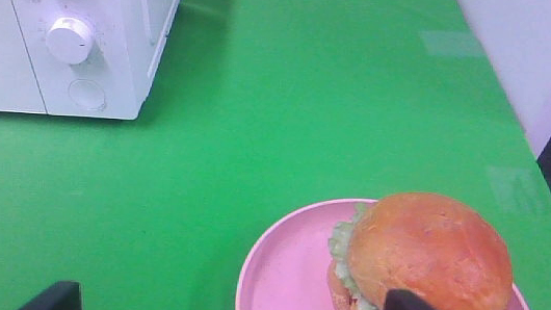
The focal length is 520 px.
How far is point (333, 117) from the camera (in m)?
0.551
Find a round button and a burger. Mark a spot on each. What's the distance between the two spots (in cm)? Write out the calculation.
Round button: at (69, 39), depth ~ 43.9 cm
Burger: at (425, 243), depth ~ 31.8 cm
Gap in the image plane ~ 30.1 cm
Depth gap = 43.9 - 31.8 = 12.1 cm
Straight-line distance = sqrt(gap in the image plane**2 + depth gap**2) = sqrt(30.1**2 + 12.1**2) = 32.4 cm
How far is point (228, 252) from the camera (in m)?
0.431
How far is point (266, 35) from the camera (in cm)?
65.2
